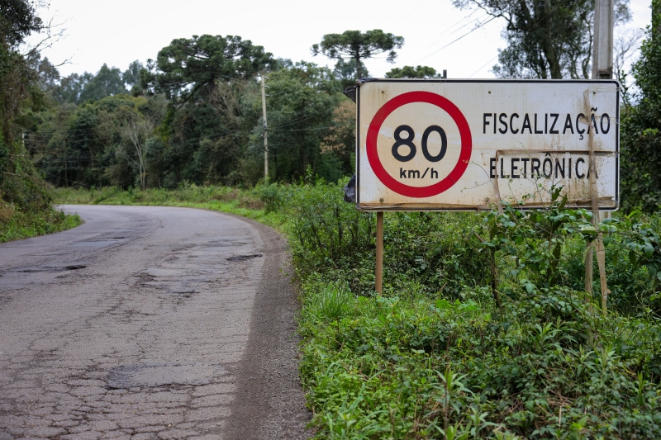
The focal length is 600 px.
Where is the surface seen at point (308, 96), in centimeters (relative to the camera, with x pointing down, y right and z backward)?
(-878, -155, -4275)

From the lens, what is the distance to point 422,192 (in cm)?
585

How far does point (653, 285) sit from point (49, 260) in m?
10.3

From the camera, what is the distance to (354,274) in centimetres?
776

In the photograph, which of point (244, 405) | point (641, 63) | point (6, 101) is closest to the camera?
point (244, 405)

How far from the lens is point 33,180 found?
895 inches

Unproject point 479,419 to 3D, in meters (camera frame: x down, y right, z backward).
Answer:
(1.07, 0.80, -3.23)

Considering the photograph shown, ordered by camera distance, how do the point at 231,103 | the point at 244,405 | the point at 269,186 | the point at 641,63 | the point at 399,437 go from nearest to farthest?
the point at 399,437
the point at 244,405
the point at 641,63
the point at 269,186
the point at 231,103

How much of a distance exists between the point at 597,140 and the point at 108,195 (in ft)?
188

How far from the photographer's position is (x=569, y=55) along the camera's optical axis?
30688mm

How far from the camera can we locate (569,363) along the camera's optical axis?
12.2 feet

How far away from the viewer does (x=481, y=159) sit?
5.81 meters

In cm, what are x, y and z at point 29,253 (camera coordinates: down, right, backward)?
(72, -640, -1283)

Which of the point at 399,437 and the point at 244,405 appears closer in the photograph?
the point at 399,437

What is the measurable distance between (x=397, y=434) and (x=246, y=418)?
1.11 metres

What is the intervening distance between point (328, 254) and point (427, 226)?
4.96 feet

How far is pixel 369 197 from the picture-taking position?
5855mm

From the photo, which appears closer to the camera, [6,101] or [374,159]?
[374,159]

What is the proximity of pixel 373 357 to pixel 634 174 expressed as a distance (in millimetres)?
11442

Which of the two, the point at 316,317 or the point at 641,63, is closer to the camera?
the point at 316,317

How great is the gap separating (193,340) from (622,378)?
12.6ft

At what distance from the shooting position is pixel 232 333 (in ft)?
20.0

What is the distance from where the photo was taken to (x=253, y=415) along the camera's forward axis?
401 cm
